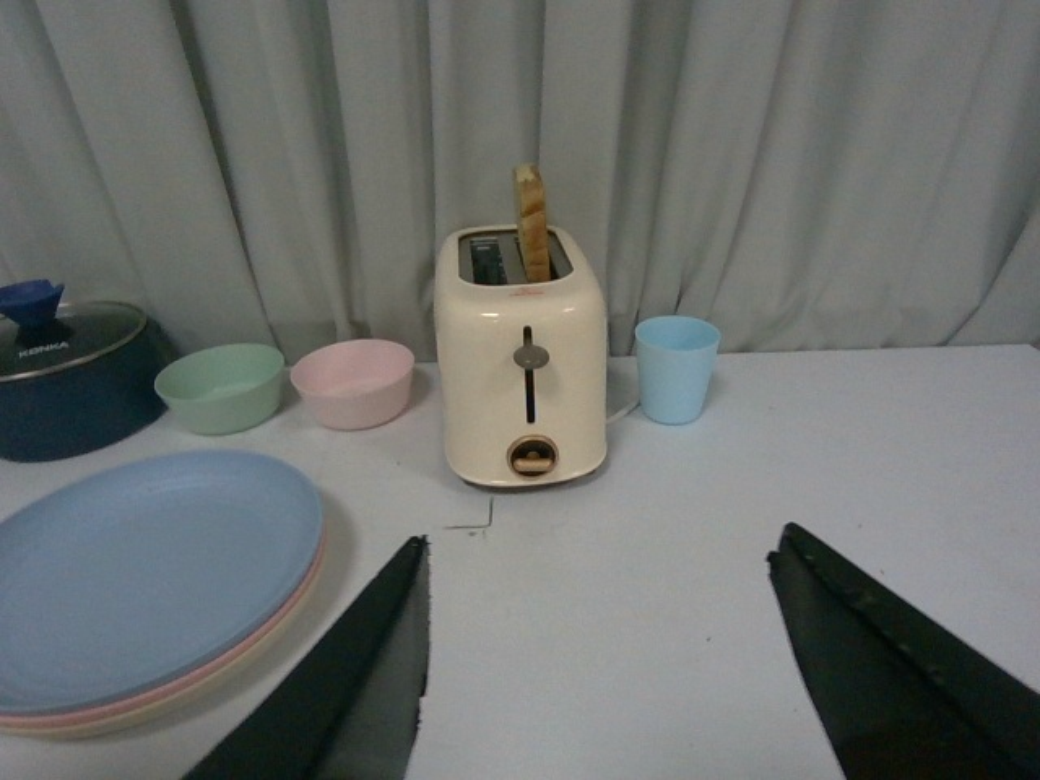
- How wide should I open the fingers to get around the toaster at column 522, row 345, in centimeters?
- 12.6 centimeters wide.
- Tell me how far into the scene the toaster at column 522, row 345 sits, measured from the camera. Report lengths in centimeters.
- Estimated at 45.4 centimeters.
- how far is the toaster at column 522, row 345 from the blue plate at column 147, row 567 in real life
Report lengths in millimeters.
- About 312 millimeters.
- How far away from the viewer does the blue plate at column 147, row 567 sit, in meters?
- It's roughly 0.460 meters from the lens.
